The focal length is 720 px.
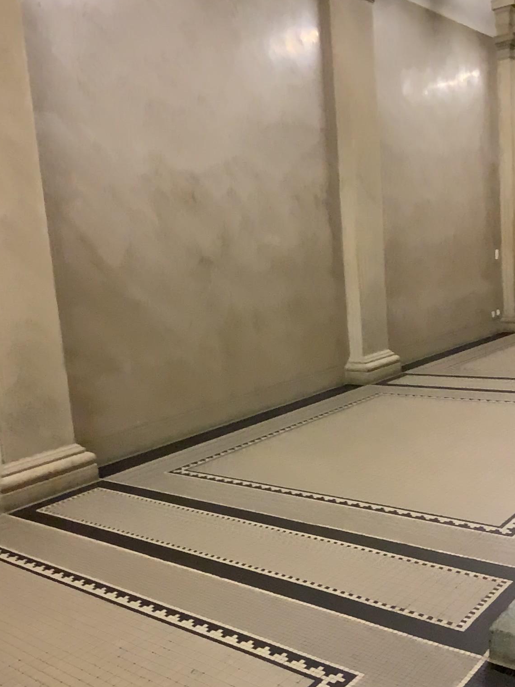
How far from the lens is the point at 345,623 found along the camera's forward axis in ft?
9.03

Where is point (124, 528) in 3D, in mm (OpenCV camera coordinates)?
(-735, 1027, 3974)

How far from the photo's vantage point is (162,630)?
2801mm

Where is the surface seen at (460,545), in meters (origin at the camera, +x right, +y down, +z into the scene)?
(0.96, 0.95, 3.36)

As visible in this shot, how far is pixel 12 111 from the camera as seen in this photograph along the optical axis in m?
4.50

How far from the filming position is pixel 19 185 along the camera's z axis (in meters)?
4.55

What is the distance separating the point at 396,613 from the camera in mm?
2785

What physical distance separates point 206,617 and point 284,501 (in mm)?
1382

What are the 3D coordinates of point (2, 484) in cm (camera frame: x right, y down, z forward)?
(-157, 87, 442)

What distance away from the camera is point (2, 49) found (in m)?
4.47

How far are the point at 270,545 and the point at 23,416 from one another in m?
1.95

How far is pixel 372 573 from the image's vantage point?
10.4ft

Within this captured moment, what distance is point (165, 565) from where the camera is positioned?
3.44 metres

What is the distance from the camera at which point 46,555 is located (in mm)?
3669
